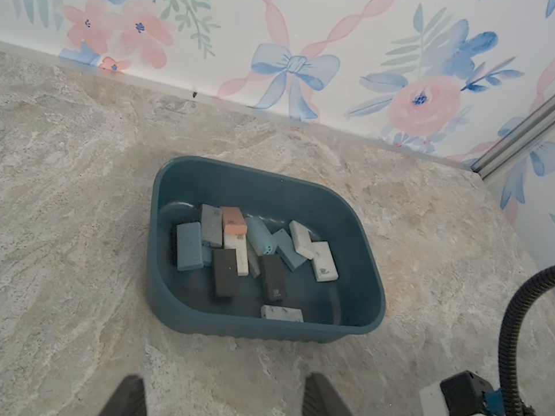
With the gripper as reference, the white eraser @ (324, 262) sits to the right.
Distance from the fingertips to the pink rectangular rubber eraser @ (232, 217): 13.2 inches.
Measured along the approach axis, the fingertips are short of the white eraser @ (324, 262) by 11.8 inches.
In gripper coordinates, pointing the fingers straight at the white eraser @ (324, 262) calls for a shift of 4.5 inches right and 8.3 inches down.
